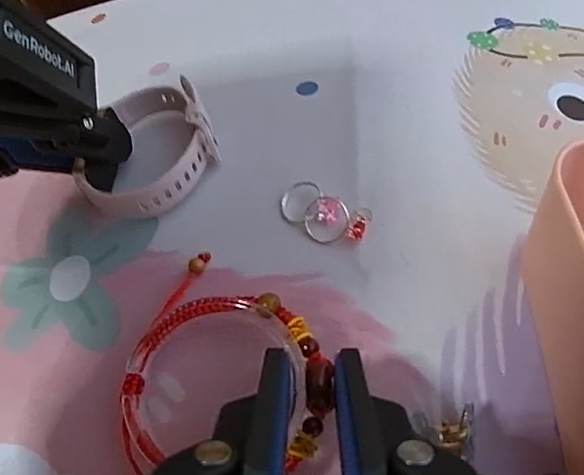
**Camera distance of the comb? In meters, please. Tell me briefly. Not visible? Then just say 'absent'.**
absent

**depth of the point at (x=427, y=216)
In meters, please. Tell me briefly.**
Depth: 0.166 m.

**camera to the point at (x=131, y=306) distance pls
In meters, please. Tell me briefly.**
Close to 0.166 m.

